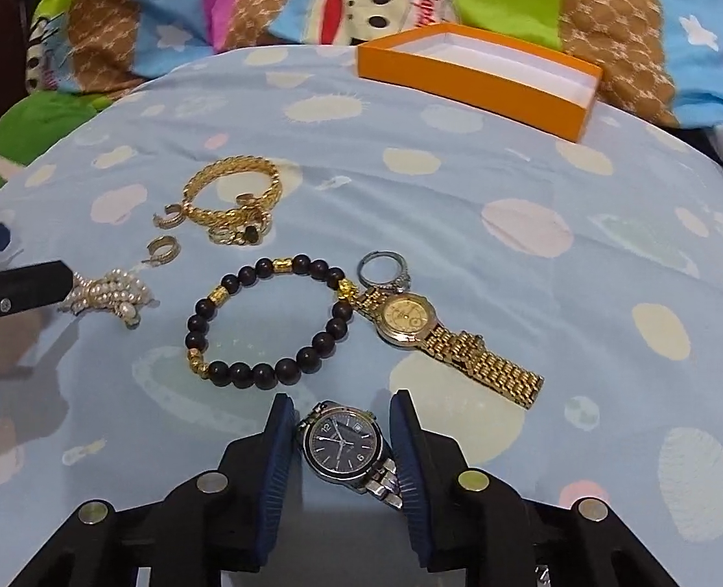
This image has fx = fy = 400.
| viewer distance to the surface at (x=375, y=354) (centimeters) | 14.2 |
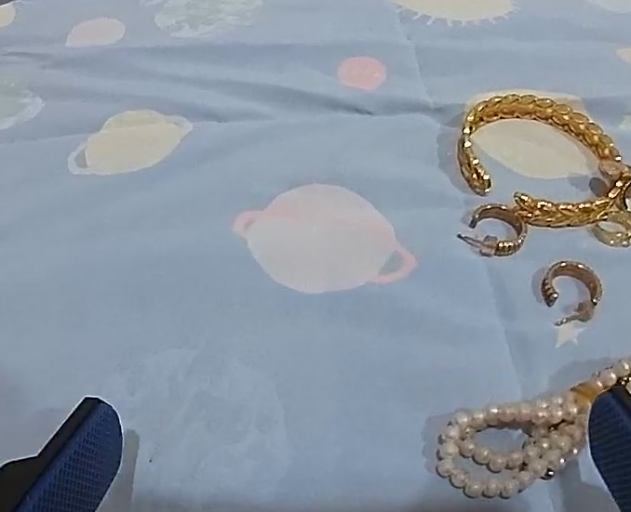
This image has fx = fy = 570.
| viewer distance to the surface at (x=44, y=459) (centimeters) | 8.7 |
